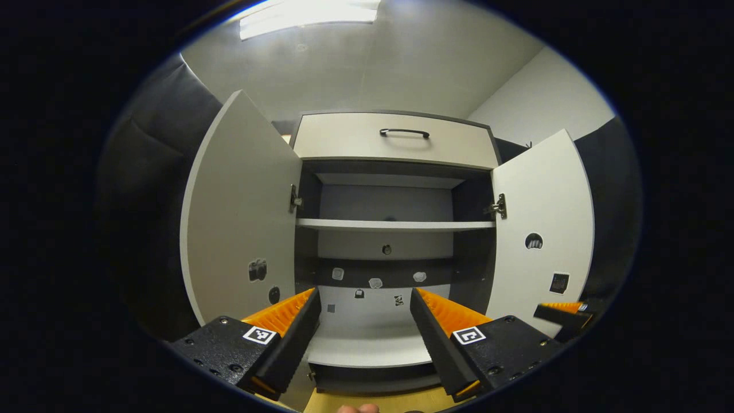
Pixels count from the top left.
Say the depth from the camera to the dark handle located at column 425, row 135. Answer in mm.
Along the camera's viewing axis, the dark handle located at column 425, row 135 is 376 mm out.
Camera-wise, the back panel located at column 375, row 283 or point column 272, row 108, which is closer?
Looking at the back panel located at column 375, row 283 and point column 272, row 108, what sits nearer the lens is the back panel located at column 375, row 283.
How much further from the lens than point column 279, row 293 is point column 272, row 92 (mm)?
The extra depth of point column 272, row 92 over point column 279, row 293 is 1063 mm.
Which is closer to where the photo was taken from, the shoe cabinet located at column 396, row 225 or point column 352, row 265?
Of the shoe cabinet located at column 396, row 225 and point column 352, row 265, the camera is closer to the shoe cabinet located at column 396, row 225.
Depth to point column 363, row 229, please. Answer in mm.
The z-distance from the camera to point column 363, row 229 is 418 mm.
